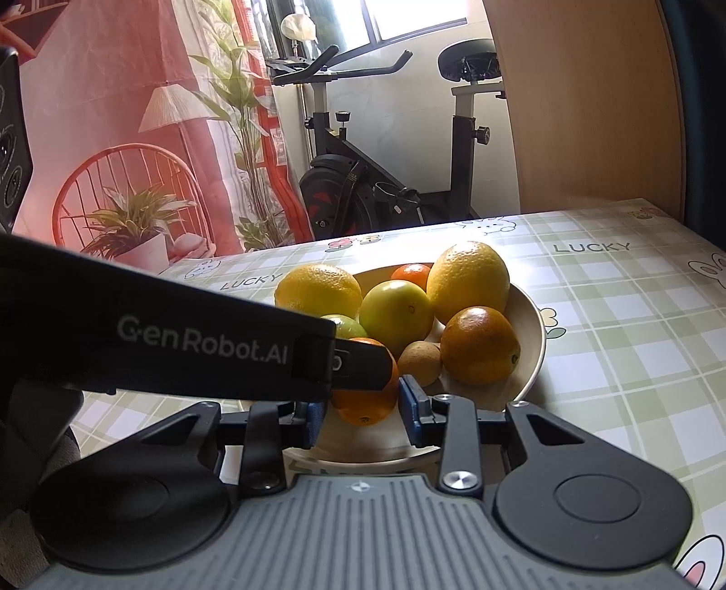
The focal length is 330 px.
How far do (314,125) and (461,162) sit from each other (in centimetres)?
58.8

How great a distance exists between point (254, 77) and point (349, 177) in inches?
19.55

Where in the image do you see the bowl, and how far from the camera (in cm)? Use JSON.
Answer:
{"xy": [536, 336], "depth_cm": 17.0}

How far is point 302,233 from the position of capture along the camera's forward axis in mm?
1242

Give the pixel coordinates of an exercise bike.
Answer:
(386,182)

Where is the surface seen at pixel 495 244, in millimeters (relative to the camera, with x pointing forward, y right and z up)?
(340, 146, 58)

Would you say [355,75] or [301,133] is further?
[301,133]

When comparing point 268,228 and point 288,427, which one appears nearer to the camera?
point 288,427

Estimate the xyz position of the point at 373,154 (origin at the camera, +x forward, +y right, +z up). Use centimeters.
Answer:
(137.1, 6.4, 62.5)

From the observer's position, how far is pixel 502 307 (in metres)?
0.19

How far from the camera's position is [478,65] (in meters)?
0.65

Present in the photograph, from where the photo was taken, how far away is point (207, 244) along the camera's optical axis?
803 millimetres

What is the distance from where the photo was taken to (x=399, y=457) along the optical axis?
0.438 feet

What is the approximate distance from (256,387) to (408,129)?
4.513ft

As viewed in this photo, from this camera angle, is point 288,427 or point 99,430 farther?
point 99,430

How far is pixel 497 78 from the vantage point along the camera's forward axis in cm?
70.8

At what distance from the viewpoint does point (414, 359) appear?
0.574ft

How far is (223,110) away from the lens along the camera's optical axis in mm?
829

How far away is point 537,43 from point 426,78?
0.82 m
